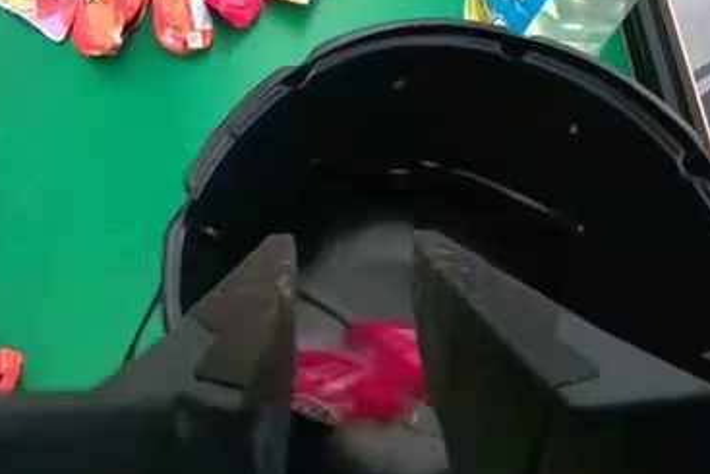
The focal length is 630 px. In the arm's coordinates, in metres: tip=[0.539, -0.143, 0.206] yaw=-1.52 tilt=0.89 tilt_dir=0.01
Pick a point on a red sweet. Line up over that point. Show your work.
Red sweet: at (358, 370)
Where the gripper would land: (286, 429)
Gap right in the picture ~ 0.029 m
Gap up in the picture ~ 0.021 m
Picture right, in the arm's axes = (cos(yaw), sin(yaw)) = (cos(-1.52), sin(-1.52)) = (0.051, -0.999)
Picture up, in the arm's axes = (-sin(yaw), cos(yaw)) = (0.999, 0.051)
Move = gap right * picture right + gap up * picture up = 0.029 * (0.051, -0.999) + 0.021 * (0.999, 0.051) = (0.022, -0.028) m
New position = tip + move = (0.539, -0.143) + (0.022, -0.028) = (0.561, -0.171) m
Distance to move = sqrt(0.022**2 + (-0.028)**2) = 0.036 m
Lined up before moving (within 0.02 m)? 0.036 >= 0.02, so no
